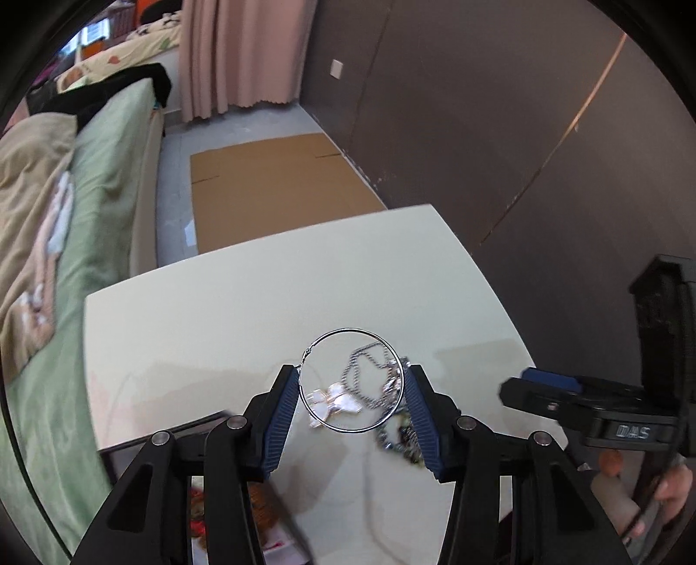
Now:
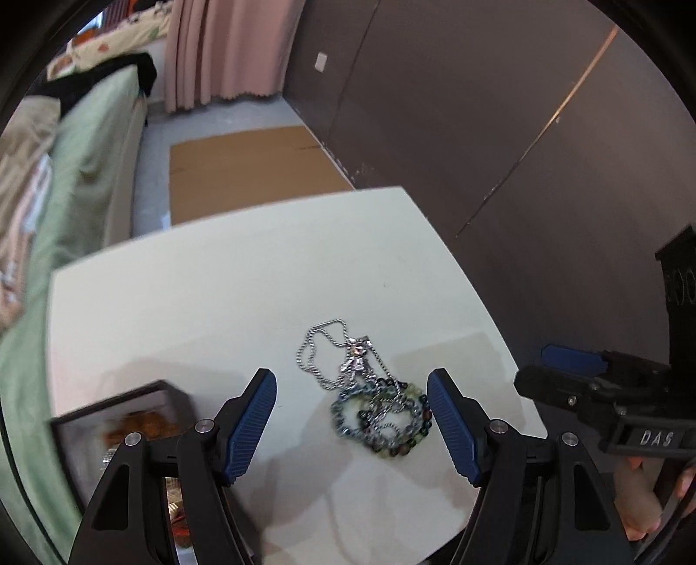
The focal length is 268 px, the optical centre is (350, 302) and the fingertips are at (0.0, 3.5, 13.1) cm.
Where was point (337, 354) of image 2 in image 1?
[379, 375]
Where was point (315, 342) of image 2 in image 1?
[359, 364]
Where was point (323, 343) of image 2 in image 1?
[366, 365]
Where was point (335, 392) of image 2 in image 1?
[378, 410]
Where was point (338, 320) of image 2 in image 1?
[379, 342]
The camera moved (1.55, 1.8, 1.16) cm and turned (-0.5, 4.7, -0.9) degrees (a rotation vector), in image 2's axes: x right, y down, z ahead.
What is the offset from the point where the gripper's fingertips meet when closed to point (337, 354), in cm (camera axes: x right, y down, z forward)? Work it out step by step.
Same point in image 1: (379, 375)
Lens distortion: small
Corrected for the turn = (379, 375) rotated by (0.5, -4.7, 0.9) degrees = (356, 372)
Disparity in x = 356 − 337 = 19 px
Pixels from centre = 356 − 350 = 6 px
Depth = (focal length × move right − pixels from centre × move ahead) ÷ disparity = (268 × 1.55 − 6 × 1.16) ÷ 19 = (415.4 − 6.96) ÷ 19 = 408.44 ÷ 19 = 21.5 cm
Right of the camera = (x − centre x) × depth ÷ focal length = (337 − 350) × 21.5 ÷ 268 = -1.0 cm
Down from the camera = (y − centre y) × depth ÷ focal length = (354 − 302) × 21.5 ÷ 268 = 4.2 cm
Offset = (right, down, depth) − fingertips = (-1.0, 4.2, 21.5) − (0.0, 3.5, 13.1) = (-1.0, 0.7, 8.4) cm
Between the fingers? no
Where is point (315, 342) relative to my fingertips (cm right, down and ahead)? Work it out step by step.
Same point in image 1: (359, 364)
Lens distortion: small
Corrected for the turn = (359, 364) rotated by (0.5, -4.7, 0.9) degrees = (336, 362)
Disparity in x = 336 − 315 = 21 px
Pixels from centre = 336 − 350 = -14 px
Depth = (focal length × move right − pixels from centre × move ahead) ÷ disparity = (268 × 1.55 − (-14) × 1.16) ÷ 21 = (415.4 − (-16.24)) ÷ 21 = 431.64 ÷ 21 = 20.6 cm
Right of the camera = (x − centre x) × depth ÷ focal length = (315 − 350) × 20.6 ÷ 268 = -2.7 cm
Down from the camera = (y − centre y) × depth ÷ focal length = (342 − 302) × 20.6 ÷ 268 = 3.1 cm
Offset = (right, down, depth) − fingertips = (-2.7, 3.1, 20.6) − (0.0, 3.5, 13.1) = (-2.7, -0.4, 7.5) cm
Between the fingers? no
